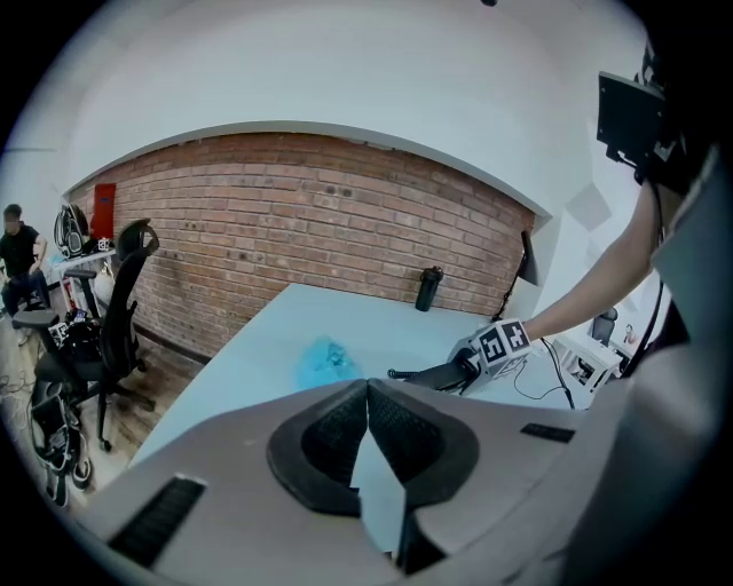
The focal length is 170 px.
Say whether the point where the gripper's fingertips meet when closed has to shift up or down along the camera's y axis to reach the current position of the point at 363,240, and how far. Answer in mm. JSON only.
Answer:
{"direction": "up", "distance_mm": 277}

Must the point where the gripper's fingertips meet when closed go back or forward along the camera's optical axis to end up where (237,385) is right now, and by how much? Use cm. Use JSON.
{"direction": "forward", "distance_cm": 13.7}

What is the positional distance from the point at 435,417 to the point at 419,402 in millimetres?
14

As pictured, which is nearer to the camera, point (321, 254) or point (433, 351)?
point (433, 351)

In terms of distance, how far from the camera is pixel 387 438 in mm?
85

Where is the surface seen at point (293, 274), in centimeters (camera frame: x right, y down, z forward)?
(-33.3, -8.2, 76.9)

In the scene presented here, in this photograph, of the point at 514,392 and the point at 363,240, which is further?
the point at 363,240

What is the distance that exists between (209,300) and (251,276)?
34.7 centimetres

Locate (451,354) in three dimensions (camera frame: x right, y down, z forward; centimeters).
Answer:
(20.7, 15.1, 38.0)

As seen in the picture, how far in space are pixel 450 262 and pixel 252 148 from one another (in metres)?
1.082

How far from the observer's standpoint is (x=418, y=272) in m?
0.807

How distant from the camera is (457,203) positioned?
706 mm

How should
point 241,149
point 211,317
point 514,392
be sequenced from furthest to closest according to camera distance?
1. point 211,317
2. point 241,149
3. point 514,392

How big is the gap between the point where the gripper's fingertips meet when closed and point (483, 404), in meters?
0.066

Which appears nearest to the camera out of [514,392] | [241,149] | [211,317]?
[514,392]

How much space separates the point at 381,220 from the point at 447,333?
1.767 ft

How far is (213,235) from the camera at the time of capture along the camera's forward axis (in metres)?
0.677

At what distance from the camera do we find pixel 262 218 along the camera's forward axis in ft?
2.223

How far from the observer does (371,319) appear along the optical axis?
1.988 ft

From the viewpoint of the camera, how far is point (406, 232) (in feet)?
2.436

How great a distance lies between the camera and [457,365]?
1.160ft

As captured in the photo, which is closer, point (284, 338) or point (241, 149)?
point (284, 338)

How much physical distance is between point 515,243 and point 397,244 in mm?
706

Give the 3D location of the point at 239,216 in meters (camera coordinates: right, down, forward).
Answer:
(-0.581, -0.347, 0.665)

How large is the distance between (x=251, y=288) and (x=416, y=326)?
0.787 metres

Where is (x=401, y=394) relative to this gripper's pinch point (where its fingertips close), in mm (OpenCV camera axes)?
(11, 3, -24)

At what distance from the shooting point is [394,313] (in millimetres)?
701
